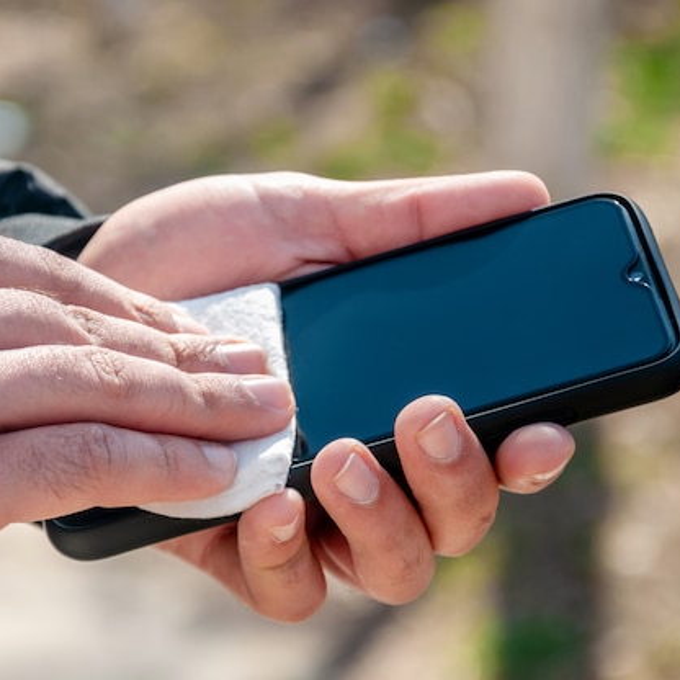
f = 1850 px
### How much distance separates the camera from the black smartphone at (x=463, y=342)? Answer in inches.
The depth is 17.1 inches.

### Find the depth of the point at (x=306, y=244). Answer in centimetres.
Looks like 48.5 centimetres.

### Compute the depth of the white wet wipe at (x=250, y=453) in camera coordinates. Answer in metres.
It's about 0.417 metres away.

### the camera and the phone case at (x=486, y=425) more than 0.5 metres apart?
no

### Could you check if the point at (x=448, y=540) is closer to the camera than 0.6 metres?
yes

